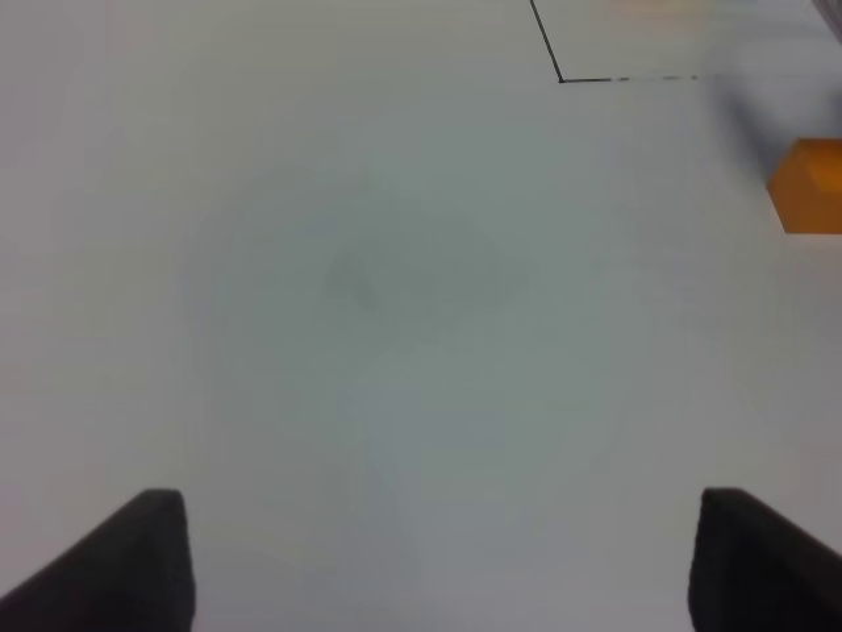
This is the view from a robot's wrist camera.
From the tips of the fingers, how far forward along the approach axis is the orange block at pixel (805, 187)?
Approx. 323 mm.
Tell me which way, left or right, the TCP should go for the orange block at pixel (805, 187).
Confirmed: right.
